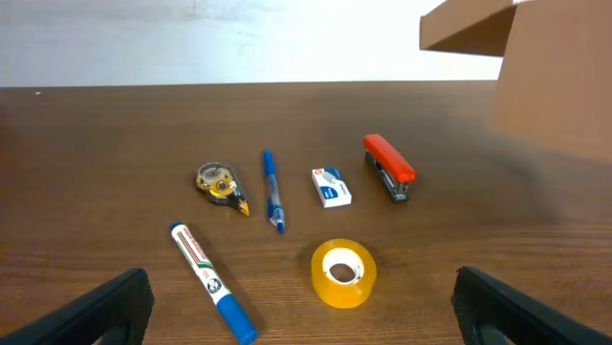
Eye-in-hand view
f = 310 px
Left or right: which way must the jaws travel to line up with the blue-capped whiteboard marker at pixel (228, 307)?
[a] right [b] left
b
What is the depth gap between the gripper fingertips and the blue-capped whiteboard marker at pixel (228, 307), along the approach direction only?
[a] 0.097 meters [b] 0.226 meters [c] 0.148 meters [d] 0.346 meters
a
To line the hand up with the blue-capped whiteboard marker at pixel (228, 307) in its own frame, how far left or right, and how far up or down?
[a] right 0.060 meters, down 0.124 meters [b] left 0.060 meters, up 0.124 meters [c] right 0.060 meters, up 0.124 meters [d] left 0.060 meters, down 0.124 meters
d
